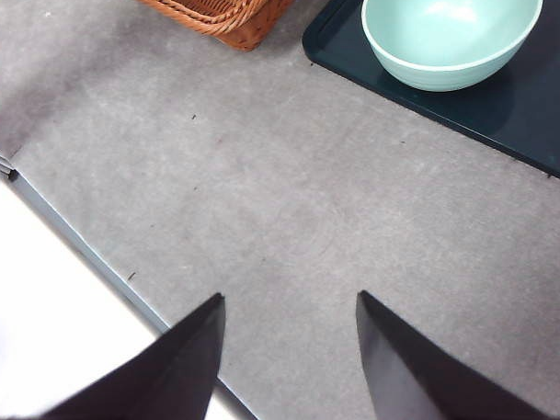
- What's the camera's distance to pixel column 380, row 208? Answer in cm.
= 31.1
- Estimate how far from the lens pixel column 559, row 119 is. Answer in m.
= 0.292
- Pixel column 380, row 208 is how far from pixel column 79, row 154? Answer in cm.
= 30.4
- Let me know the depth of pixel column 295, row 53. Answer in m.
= 0.391
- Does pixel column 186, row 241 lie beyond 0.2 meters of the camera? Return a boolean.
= true
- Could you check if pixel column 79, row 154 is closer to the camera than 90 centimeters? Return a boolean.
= true
